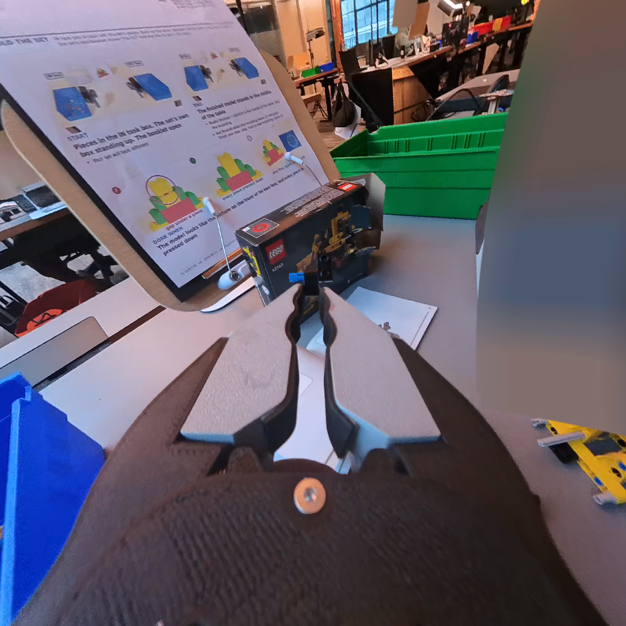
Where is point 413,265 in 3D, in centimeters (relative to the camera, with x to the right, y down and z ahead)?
(13.9, -6.6, 36.4)

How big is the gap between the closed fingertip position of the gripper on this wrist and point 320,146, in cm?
35.4

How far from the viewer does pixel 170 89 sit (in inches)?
11.13

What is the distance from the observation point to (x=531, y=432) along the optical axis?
19.3cm

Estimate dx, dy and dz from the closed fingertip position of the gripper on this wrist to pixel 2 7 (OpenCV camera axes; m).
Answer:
(-0.258, -0.239, 0.066)

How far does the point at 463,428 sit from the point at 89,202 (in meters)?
0.319

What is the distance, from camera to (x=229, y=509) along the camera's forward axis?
1.89 inches

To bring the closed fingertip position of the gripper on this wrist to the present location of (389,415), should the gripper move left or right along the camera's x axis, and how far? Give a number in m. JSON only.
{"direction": "right", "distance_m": 0.020}

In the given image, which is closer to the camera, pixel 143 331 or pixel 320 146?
pixel 143 331

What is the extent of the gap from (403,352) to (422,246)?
350mm

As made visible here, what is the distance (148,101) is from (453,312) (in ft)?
1.277

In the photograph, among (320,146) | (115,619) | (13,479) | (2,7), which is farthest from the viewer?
(320,146)

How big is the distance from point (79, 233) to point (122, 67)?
140.1 cm

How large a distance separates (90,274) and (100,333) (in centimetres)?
214.0

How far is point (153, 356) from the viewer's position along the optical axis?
0.332 metres

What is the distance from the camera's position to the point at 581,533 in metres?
0.151

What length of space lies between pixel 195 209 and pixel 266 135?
0.152 metres

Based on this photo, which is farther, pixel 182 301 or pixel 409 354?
pixel 182 301

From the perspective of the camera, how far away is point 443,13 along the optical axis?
3153 millimetres

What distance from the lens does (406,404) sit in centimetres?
7.2

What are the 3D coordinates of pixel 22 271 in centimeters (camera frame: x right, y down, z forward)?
(-301.4, -43.1, 272.4)

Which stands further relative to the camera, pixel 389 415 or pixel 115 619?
pixel 389 415

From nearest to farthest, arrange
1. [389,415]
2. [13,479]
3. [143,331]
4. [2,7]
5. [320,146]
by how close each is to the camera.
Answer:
[389,415]
[13,479]
[2,7]
[143,331]
[320,146]

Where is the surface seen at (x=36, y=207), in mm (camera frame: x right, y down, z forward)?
(-1235, -471, 1172)

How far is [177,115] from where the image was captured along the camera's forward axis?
0.285m

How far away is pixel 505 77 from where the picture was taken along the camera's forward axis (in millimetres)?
642

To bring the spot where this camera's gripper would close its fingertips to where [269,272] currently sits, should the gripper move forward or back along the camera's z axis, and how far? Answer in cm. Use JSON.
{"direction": "forward", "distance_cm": 10.0}
